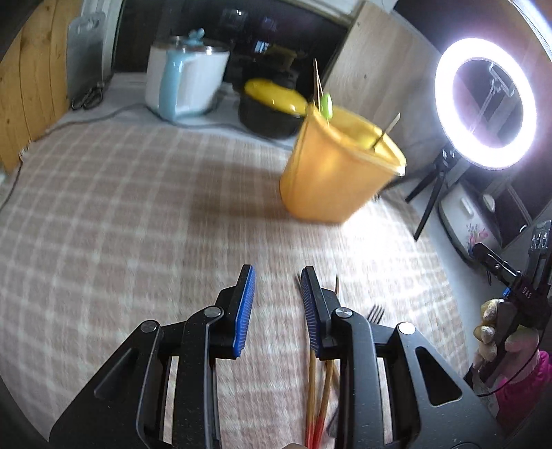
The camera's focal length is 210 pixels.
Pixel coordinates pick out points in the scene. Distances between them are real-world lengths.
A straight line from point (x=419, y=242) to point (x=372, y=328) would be 45 cm long.
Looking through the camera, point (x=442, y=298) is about 32 cm away.
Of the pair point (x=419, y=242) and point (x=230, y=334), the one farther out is point (x=419, y=242).
